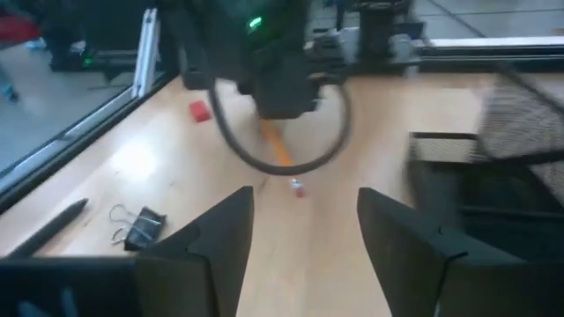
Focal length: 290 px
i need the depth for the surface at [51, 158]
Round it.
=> 31 cm
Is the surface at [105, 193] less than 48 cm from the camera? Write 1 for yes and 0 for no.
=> 1
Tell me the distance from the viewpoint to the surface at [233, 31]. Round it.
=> 18 cm
